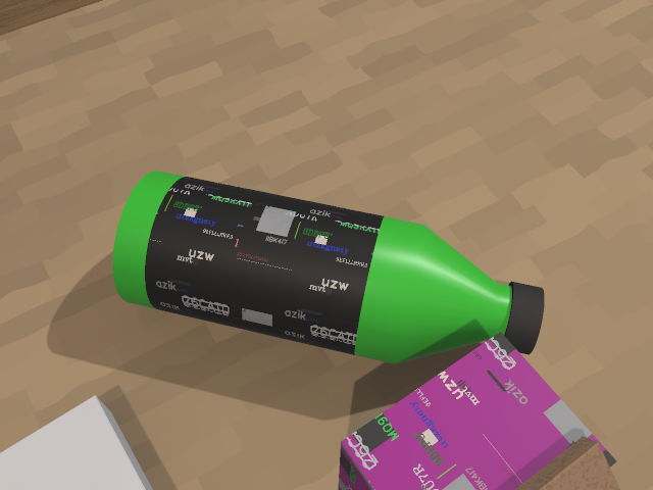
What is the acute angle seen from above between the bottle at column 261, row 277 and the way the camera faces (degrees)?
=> 76
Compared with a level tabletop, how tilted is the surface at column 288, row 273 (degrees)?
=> 33
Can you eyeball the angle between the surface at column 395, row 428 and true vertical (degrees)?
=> 90
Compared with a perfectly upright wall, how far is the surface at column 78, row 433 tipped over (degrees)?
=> 90
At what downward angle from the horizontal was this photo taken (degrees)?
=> 58
